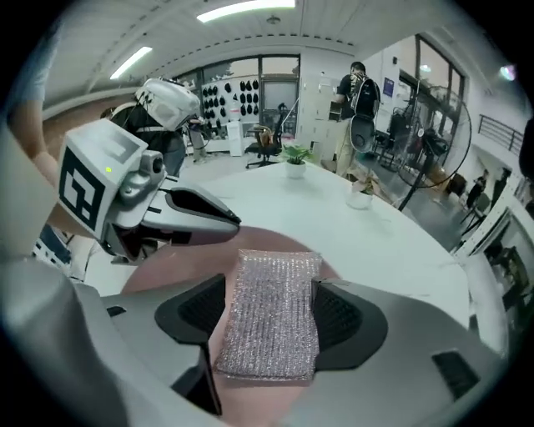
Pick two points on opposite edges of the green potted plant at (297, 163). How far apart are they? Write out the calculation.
Actual size: about 8.9 cm
Edges: (297, 145), (297, 178)
Size in the image = 178 - 145 = 33 px
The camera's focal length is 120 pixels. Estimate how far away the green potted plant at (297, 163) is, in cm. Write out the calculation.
Depth = focal length * actual size / size in the image = 120 * 8.9 / 33 = 32.4 cm
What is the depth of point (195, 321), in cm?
5.0
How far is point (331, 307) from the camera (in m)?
0.06
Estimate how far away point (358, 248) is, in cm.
17.8
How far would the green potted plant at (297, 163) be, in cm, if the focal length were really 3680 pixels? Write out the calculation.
Depth = focal length * actual size / size in the image = 3680 * 8.9 / 33 = 992.5 cm
